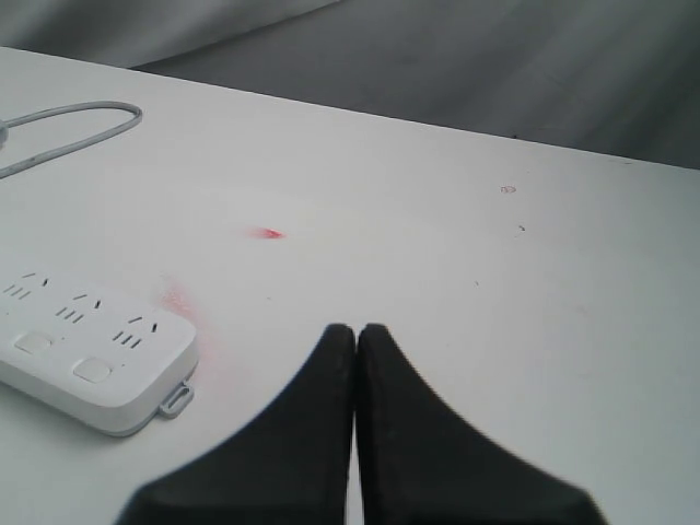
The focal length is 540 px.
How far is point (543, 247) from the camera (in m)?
0.46
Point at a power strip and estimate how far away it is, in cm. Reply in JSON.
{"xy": [107, 358], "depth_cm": 27.5}
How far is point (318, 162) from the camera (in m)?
0.56
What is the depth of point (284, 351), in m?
0.33
